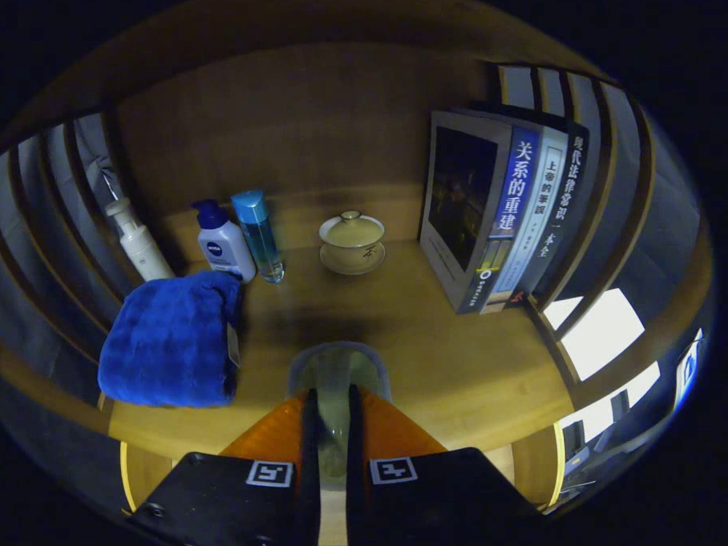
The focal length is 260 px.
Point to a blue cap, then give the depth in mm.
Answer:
(212, 216), 267 mm

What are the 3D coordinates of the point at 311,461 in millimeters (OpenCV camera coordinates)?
(-15, 72, 65)

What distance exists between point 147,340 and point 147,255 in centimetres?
14.6

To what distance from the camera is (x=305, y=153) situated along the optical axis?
302 millimetres

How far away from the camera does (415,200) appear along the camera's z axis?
377 mm

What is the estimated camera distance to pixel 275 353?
26.0 centimetres

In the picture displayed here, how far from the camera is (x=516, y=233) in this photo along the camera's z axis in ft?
0.705

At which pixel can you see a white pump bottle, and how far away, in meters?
(139, 242), 0.248 meters

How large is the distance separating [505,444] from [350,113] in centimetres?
44.9

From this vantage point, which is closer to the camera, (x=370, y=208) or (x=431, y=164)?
(x=431, y=164)

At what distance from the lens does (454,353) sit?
0.258 metres

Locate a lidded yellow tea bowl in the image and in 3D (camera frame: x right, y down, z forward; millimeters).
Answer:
[352,242], at (-13, -42, 314)

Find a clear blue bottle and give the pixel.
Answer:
(259, 234)

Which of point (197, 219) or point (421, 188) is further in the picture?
point (421, 188)

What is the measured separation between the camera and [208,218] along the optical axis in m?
0.266

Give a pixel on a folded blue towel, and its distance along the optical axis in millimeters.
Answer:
[169,342], 193 millimeters

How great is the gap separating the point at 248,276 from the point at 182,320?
135 millimetres

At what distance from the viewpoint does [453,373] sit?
9.44 inches

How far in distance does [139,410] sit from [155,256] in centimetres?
23.7

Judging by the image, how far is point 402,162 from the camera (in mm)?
330

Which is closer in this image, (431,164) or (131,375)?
(131,375)

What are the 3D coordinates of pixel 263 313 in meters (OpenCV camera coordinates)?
(-0.124, 0.057, 0.306)

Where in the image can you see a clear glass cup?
(337, 360)
